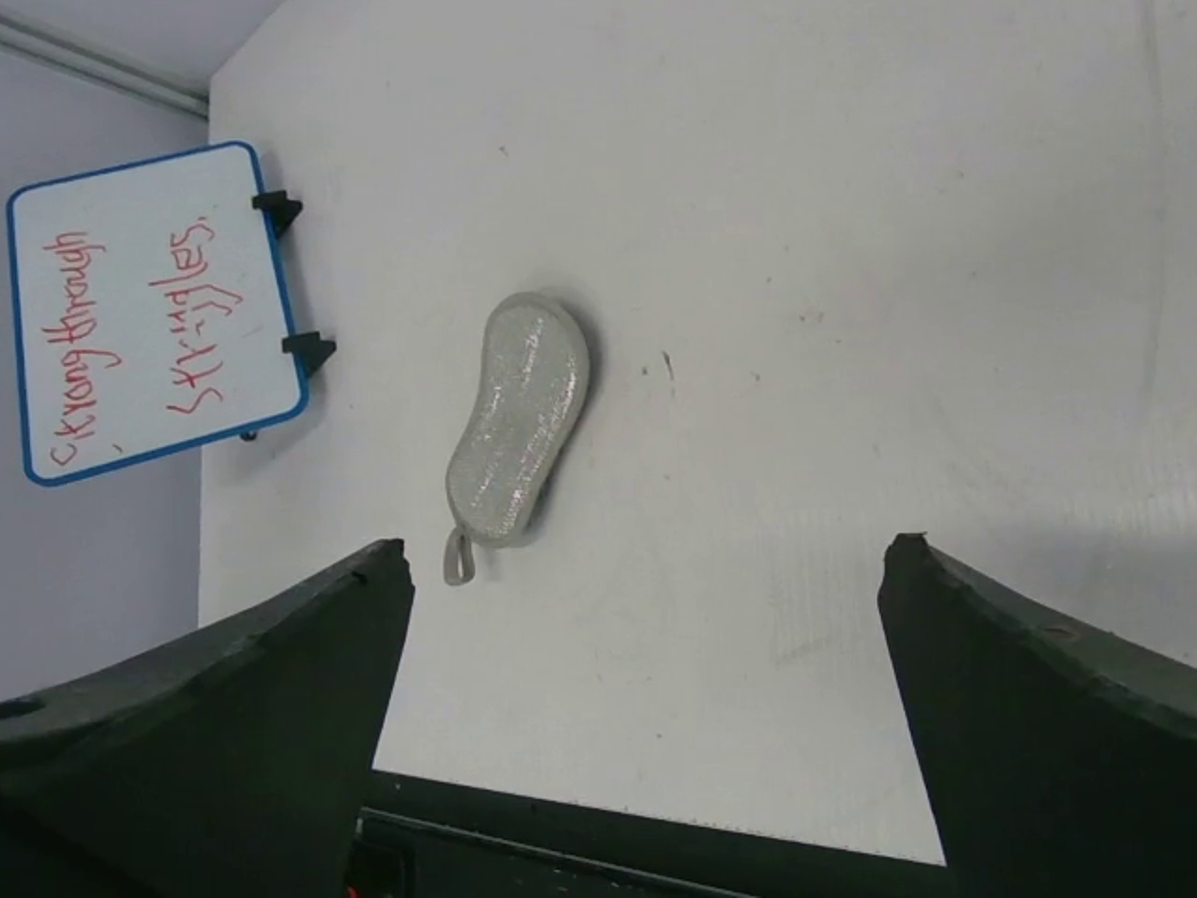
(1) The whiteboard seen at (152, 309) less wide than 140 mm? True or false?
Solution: False
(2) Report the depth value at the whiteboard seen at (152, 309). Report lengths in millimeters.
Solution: About 658 mm
